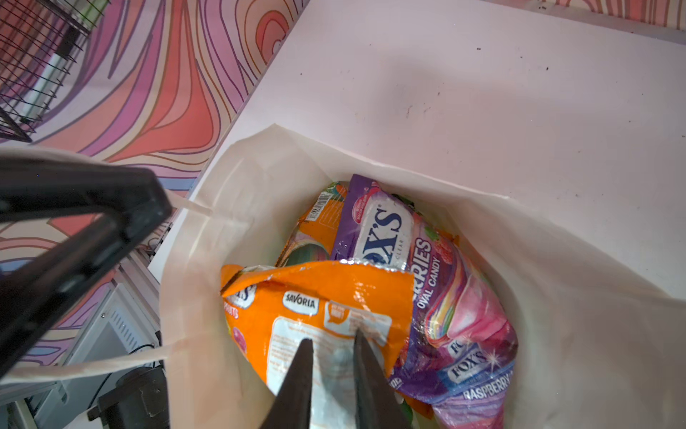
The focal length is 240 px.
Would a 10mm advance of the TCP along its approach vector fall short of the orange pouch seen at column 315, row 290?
Yes.
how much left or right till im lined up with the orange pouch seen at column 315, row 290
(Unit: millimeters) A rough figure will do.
Left by 5mm.
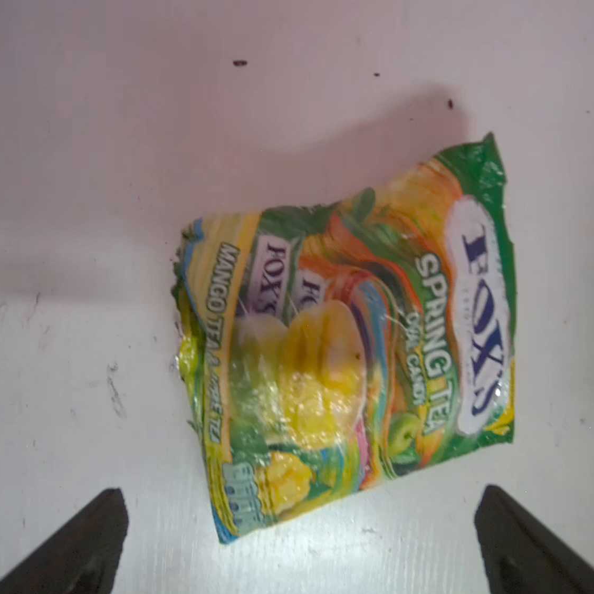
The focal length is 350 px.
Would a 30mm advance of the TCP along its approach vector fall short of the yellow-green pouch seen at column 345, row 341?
Yes.
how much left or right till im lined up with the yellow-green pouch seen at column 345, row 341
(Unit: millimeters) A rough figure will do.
Right by 19mm.
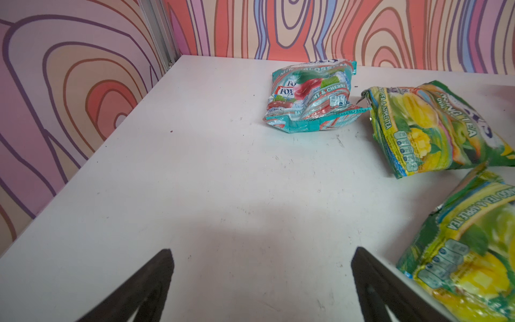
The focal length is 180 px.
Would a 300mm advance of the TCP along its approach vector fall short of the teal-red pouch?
No.
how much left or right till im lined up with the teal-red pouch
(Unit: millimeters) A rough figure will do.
Right by 67mm.
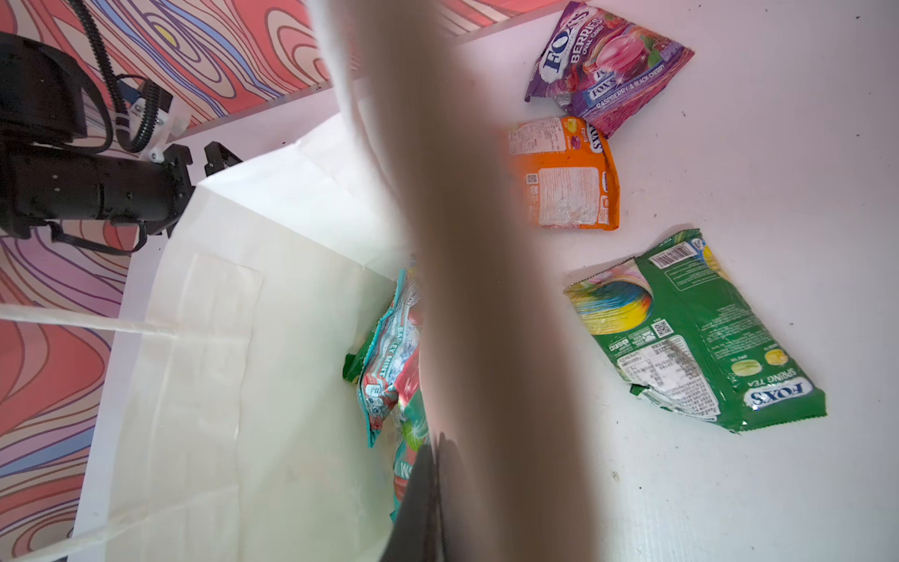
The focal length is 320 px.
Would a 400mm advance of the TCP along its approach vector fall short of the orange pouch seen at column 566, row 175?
No.
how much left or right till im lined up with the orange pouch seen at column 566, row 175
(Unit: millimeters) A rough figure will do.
Right by 146mm.
